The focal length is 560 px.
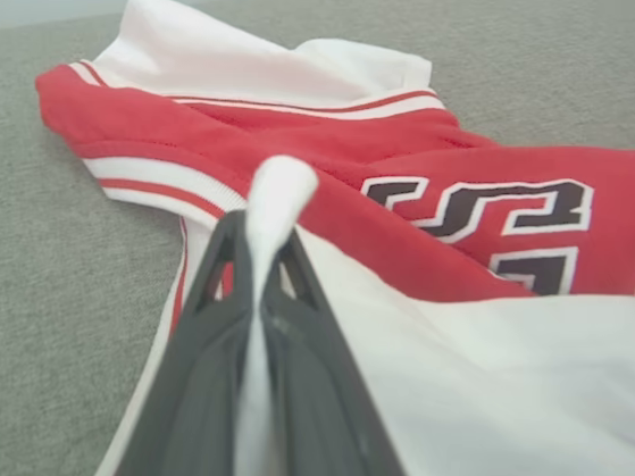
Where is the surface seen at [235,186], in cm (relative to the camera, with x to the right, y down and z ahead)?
(-2.6, -1.6, 17.3)

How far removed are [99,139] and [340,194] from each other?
0.281ft

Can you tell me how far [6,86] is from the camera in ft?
0.78

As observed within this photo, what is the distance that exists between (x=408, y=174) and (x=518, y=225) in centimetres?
3.5

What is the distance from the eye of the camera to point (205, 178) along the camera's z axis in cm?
17.4

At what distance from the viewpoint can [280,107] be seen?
0.23 m

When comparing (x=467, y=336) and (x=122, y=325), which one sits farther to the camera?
(x=122, y=325)

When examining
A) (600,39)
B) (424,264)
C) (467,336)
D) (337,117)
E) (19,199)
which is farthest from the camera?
(600,39)

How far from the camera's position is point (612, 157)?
0.19 metres

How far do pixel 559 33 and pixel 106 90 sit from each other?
0.896ft

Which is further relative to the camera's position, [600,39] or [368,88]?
[600,39]

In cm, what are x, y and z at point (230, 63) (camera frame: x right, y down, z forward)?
(-3.7, -7.5, 22.8)

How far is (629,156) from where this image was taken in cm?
19.1

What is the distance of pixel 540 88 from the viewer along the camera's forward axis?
290mm

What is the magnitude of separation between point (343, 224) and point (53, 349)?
0.09 m

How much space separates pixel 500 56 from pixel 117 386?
10.39 inches

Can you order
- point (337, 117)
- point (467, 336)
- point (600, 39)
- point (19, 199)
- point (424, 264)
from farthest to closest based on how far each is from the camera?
point (600, 39)
point (337, 117)
point (19, 199)
point (424, 264)
point (467, 336)

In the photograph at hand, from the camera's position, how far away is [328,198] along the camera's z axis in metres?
0.17

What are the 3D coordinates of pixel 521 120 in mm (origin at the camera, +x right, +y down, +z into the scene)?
(93, -54, 266)

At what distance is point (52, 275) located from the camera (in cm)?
17.0

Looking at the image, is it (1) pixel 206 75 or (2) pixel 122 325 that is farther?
(1) pixel 206 75

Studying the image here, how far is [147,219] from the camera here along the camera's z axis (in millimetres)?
191
